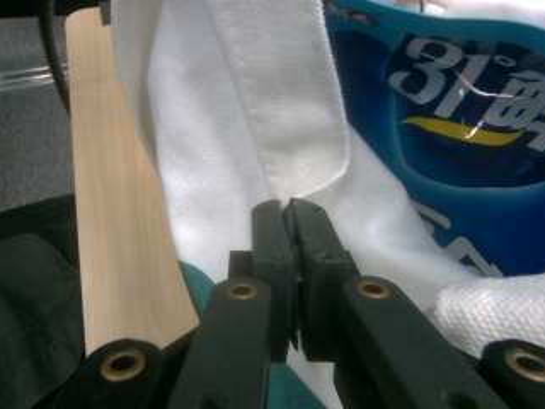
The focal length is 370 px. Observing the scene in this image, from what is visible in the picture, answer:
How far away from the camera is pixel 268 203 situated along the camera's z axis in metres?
0.12

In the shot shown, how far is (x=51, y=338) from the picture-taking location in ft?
0.89

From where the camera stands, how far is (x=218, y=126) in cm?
15.4

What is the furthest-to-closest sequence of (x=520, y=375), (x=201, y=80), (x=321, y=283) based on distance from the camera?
(x=201, y=80), (x=321, y=283), (x=520, y=375)

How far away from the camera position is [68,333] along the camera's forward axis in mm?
277

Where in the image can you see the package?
(486, 128)

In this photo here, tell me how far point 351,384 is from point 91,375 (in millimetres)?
46

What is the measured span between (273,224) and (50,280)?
27.7cm

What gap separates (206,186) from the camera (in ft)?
0.51

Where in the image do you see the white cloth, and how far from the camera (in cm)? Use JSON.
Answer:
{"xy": [230, 128], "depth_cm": 15.4}

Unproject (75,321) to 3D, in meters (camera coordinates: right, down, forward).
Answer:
(-0.156, 0.093, 0.284)

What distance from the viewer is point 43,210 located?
0.34 m

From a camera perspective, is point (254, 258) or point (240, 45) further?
point (240, 45)

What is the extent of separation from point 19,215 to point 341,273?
354mm

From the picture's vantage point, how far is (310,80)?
0.14m

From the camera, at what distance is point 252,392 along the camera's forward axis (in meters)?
0.05

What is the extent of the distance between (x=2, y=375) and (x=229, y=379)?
0.29 metres

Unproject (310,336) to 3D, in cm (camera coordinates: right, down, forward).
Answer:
(0.8, 2.8, 8.0)

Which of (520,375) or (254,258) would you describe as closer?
(520,375)
